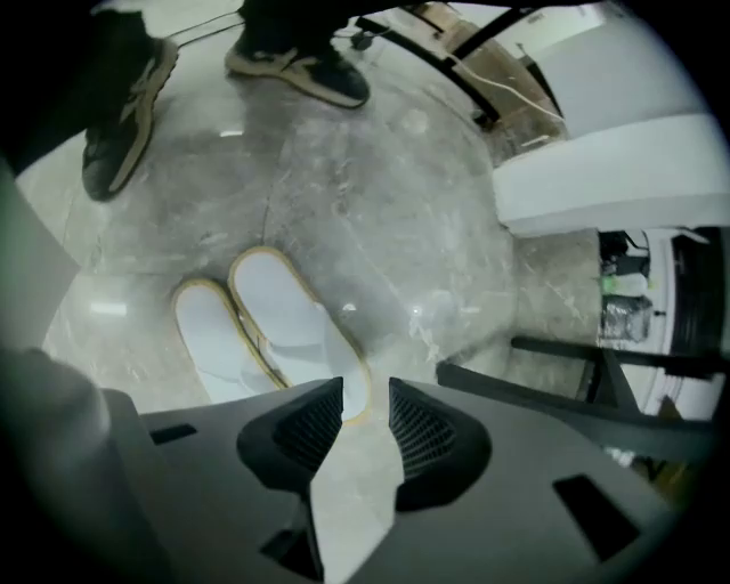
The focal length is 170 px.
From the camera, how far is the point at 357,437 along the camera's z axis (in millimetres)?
241

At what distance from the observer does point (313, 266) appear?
0.714 feet

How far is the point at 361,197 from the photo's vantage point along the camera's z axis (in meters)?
0.243

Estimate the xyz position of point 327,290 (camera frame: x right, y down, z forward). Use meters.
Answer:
(-0.051, -0.005, 0.226)

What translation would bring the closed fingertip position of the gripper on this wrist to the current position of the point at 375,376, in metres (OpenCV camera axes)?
(0.023, 0.079, 0.150)

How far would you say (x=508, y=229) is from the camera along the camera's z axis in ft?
1.500

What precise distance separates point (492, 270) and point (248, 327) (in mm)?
541

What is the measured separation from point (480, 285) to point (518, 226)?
284mm

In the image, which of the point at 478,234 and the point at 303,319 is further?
the point at 478,234

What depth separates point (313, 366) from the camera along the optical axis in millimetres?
209

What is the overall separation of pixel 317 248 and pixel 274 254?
0.056m

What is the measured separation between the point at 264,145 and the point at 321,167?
9.2 cm

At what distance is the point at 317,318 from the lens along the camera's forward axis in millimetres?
215

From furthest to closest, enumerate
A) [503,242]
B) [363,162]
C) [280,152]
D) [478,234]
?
[503,242] > [478,234] > [363,162] > [280,152]

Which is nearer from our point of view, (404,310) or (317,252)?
(317,252)

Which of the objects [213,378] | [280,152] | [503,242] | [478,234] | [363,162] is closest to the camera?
[213,378]

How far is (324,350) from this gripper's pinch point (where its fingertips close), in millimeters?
121

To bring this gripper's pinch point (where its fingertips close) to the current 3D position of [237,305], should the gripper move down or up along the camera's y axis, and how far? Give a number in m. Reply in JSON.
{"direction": "up", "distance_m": 0.039}

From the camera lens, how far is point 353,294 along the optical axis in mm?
241

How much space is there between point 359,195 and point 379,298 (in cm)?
16.1

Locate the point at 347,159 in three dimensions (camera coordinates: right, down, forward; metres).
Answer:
(-0.030, -0.214, 0.232)

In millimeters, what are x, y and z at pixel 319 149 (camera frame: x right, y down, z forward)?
(-70, -220, 213)

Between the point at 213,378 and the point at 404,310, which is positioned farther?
the point at 404,310

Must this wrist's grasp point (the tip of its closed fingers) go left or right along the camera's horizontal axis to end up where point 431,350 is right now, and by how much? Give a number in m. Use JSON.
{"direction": "right", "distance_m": 0.131}

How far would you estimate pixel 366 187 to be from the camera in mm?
247

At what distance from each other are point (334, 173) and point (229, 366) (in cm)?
30.0

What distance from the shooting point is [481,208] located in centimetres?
38.8
